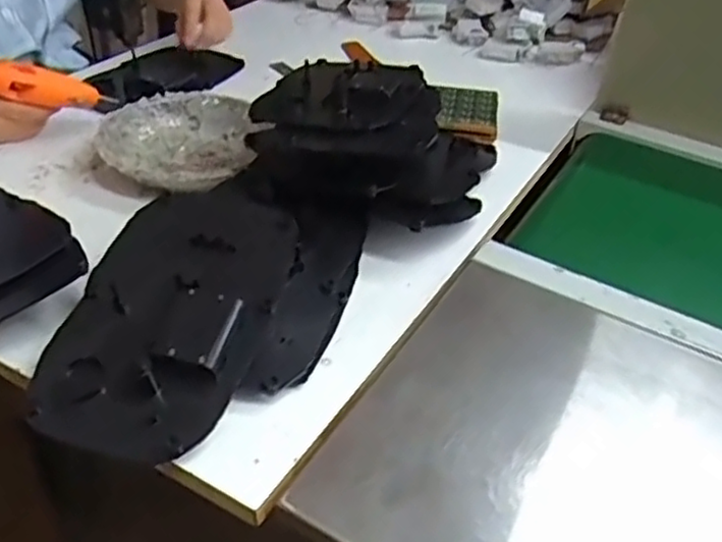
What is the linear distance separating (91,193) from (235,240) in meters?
0.228

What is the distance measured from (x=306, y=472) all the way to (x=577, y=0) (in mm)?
887

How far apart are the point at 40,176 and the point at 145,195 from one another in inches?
4.57

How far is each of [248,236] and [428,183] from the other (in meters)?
0.194

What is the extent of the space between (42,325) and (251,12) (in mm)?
755

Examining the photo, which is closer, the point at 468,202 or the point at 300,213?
the point at 300,213

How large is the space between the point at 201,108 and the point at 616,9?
612mm

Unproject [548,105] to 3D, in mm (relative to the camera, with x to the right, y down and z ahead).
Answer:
(247, -218, 969)

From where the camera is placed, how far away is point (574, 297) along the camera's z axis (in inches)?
24.78

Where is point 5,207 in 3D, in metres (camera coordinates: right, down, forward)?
(-0.316, -0.057, 0.634)

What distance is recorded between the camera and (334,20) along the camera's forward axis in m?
1.141

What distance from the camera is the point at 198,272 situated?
534 mm

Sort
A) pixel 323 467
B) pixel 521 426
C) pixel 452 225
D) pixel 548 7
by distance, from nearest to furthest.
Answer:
pixel 323 467 < pixel 521 426 < pixel 452 225 < pixel 548 7

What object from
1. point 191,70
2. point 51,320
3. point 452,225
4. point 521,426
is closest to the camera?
point 521,426

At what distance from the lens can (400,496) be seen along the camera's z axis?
45.9 centimetres

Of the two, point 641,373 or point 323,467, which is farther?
point 641,373

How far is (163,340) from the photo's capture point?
493 mm

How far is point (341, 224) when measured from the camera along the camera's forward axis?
2.078 feet

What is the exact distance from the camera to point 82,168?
0.750 metres

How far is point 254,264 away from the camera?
1.800 ft

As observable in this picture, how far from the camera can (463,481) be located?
472mm

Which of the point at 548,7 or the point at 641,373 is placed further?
the point at 548,7

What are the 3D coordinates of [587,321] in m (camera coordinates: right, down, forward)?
(0.188, 0.042, 0.614)
